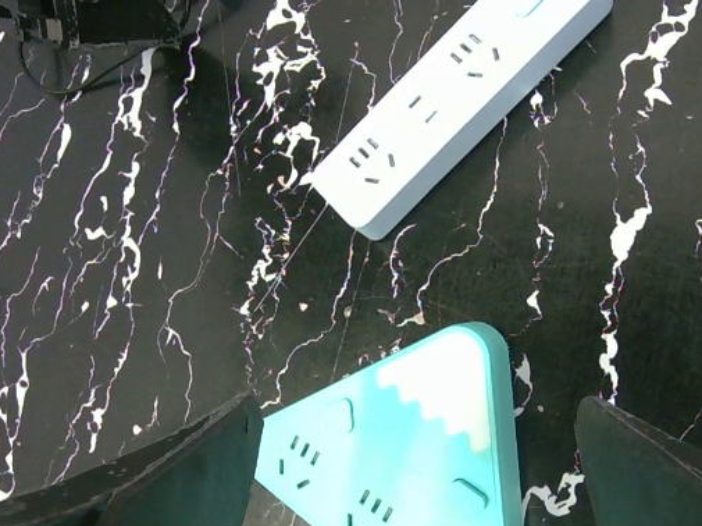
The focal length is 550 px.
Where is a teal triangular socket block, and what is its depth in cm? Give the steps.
Position in the image: (395, 459)
Endpoints: (287, 505), (519, 487)
Apparent span = sqrt((519 - 287)^2 + (505 - 487)^2) = 233 px
Physical span ≈ 10.6 cm
Depth = focal length * physical span / apparent span = 550 * 10.6 / 233 = 25.0 cm
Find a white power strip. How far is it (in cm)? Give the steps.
Position in the image: (499, 49)
Endpoints: (424, 57), (493, 126)
Apparent span = sqrt((493 - 424)^2 + (126 - 57)^2) = 98 px
Physical span ≈ 4.8 cm
Depth = focal length * physical span / apparent span = 550 * 4.8 / 98 = 26.9 cm
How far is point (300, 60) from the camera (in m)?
0.323
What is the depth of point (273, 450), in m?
0.254
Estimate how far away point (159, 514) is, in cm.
9.3
